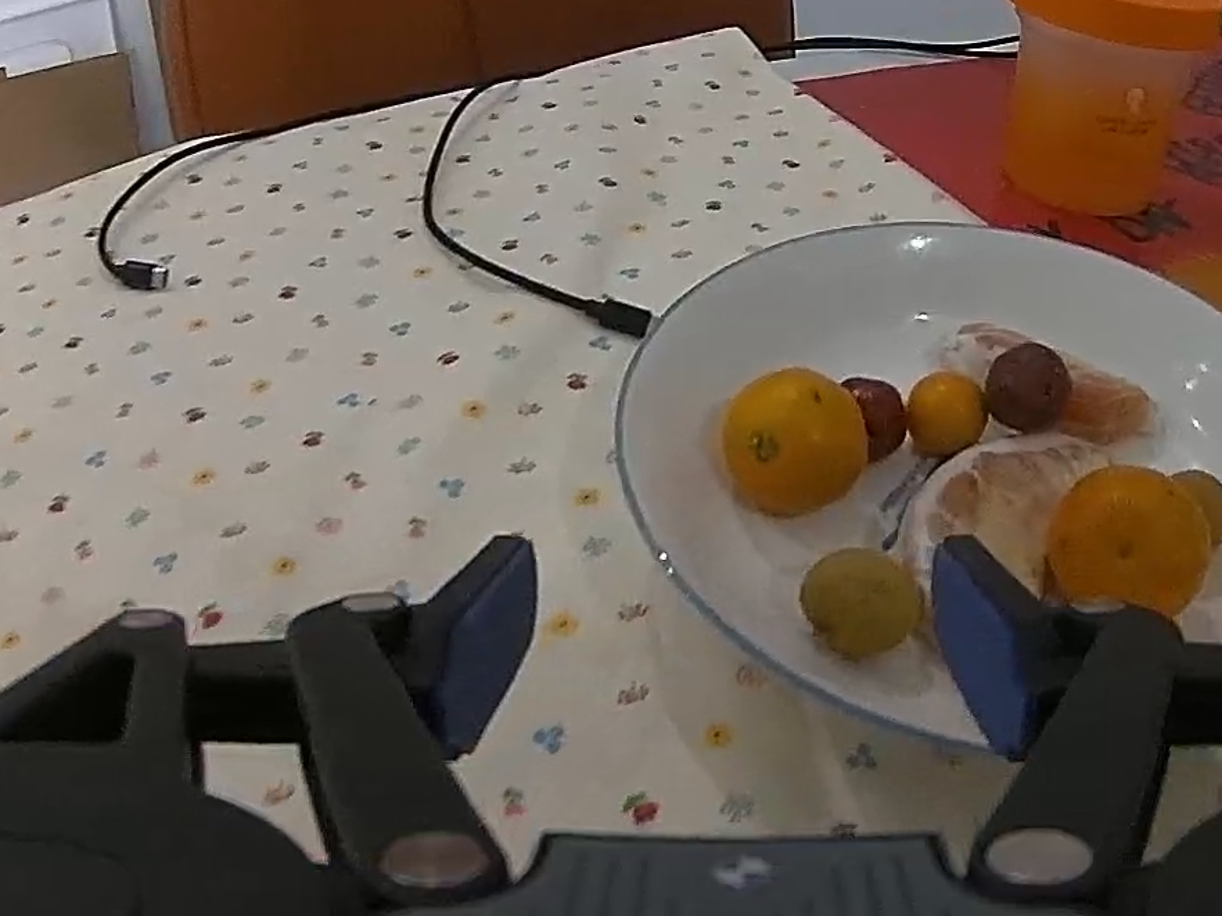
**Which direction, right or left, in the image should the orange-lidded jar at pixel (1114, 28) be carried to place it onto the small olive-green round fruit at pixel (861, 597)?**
left

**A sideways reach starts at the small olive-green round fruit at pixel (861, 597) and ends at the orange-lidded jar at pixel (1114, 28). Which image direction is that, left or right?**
right

